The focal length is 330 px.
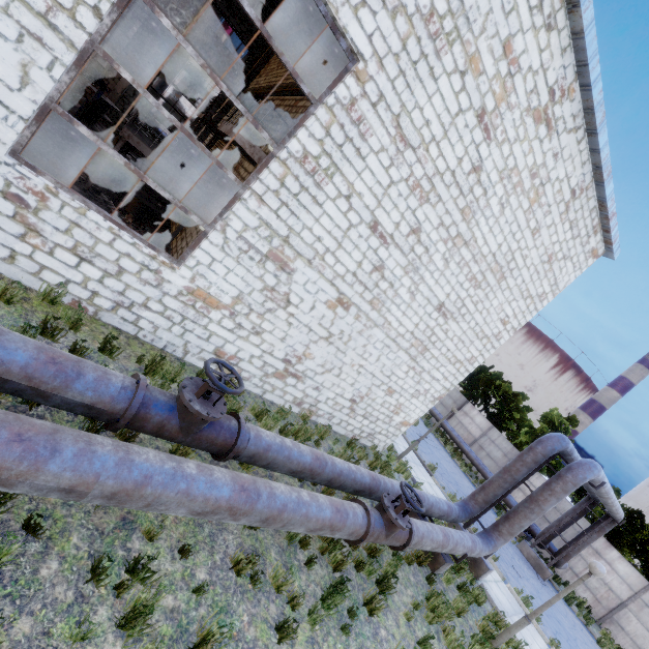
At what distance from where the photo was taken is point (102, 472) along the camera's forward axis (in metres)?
3.08

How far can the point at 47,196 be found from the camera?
209 inches

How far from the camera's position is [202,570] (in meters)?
4.39

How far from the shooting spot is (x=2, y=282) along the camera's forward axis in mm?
5528

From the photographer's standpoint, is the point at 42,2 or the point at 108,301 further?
the point at 108,301

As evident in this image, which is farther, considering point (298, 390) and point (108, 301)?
point (298, 390)

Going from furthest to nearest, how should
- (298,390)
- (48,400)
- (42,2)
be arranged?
(298,390) → (42,2) → (48,400)

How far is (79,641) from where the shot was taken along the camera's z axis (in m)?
3.05

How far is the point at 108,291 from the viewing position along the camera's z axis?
252 inches

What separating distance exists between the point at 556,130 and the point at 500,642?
1254cm

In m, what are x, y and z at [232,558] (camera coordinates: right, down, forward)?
(-1.33, 3.38, 4.80)

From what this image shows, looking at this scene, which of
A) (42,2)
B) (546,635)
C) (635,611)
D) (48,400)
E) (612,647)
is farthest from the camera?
(635,611)

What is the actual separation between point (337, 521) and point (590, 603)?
24.7 metres

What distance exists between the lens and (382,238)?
8026 mm

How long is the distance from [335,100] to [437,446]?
22.9 m

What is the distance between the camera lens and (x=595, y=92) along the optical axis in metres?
7.71

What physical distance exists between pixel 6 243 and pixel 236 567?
246 inches

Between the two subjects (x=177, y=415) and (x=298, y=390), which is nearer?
(x=177, y=415)

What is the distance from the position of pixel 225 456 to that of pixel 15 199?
5.18 m

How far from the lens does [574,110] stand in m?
8.09

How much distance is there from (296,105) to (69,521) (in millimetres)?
11551

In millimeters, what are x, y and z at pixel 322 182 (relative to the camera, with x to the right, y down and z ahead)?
(-38, -2913, 6787)

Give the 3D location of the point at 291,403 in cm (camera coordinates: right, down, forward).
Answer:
(-98, 235, 992)
